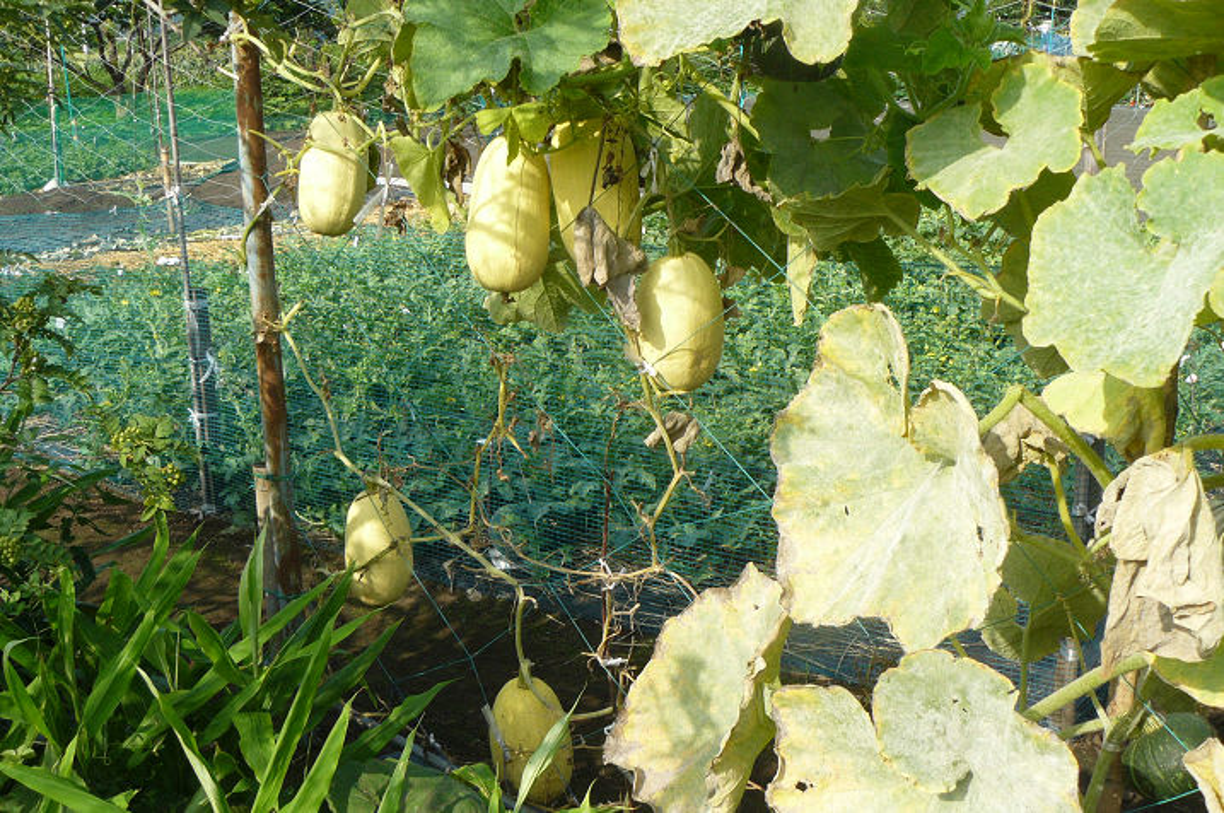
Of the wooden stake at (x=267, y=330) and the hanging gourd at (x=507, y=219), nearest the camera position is the hanging gourd.
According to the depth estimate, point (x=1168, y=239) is 185 centimeters from the camera.
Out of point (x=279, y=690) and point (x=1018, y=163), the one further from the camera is point (x=279, y=690).
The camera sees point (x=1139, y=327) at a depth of 184 centimeters.
